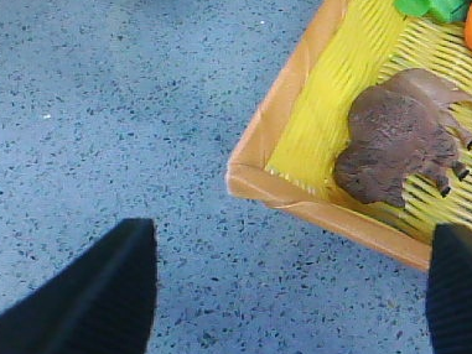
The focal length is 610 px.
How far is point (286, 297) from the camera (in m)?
0.28
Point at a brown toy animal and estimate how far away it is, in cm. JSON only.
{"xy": [402, 118], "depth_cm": 28.5}
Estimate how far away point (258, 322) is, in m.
0.28
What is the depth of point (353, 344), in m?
0.27
